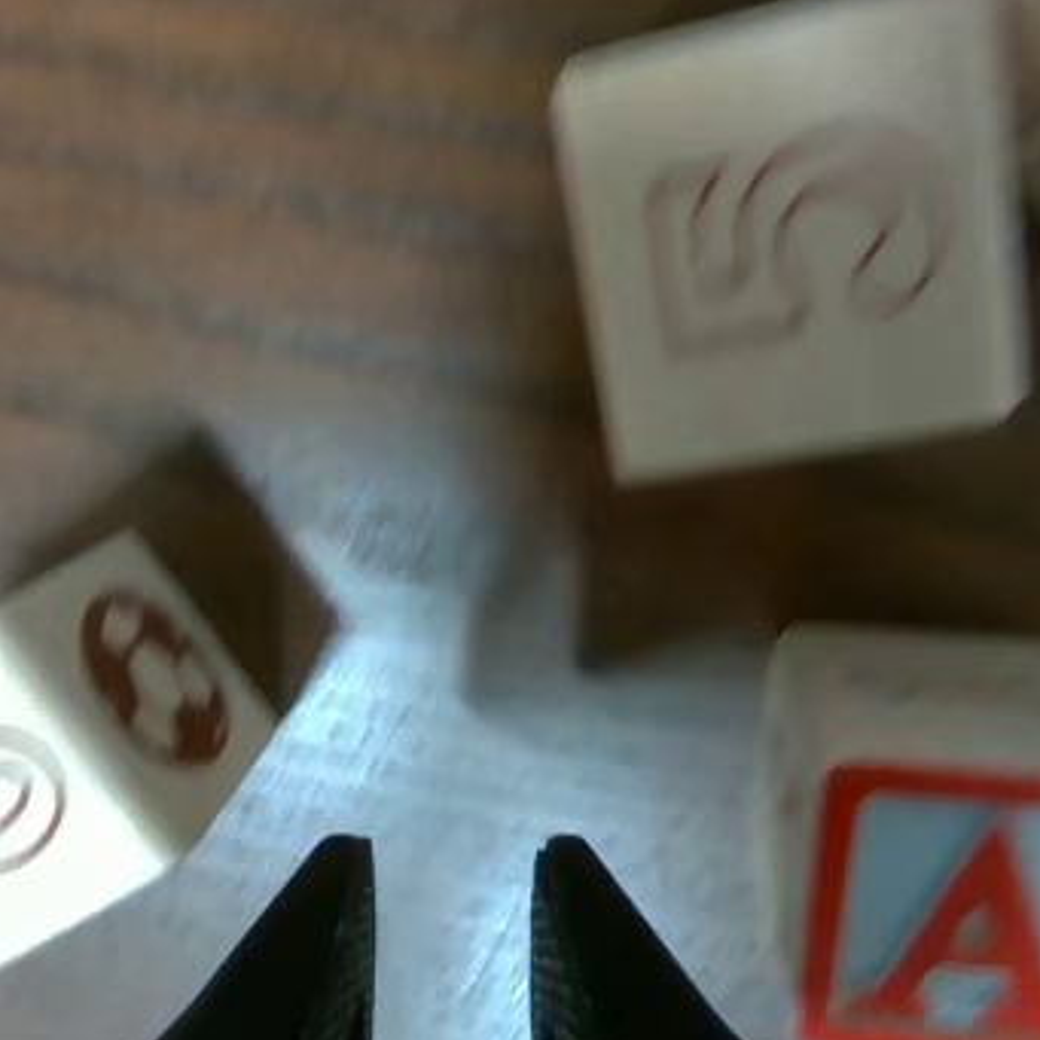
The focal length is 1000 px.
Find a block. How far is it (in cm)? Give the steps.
Location: (785, 135)
Endpoints: (580, 266), (1016, 191)
Size in pixels = √((1016 − 580)² + (266 − 191)²) = 442 px
Real size ≈ 3.0 cm
Distance from the camera = focal length × real size ÷ size in pixels = 1000 × 3.0 ÷ 442 = 6.8 cm
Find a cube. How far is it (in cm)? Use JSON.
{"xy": [32, 773], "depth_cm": 9.3}
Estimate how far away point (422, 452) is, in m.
0.110
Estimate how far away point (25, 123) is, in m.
0.108
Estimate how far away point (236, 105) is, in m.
0.104
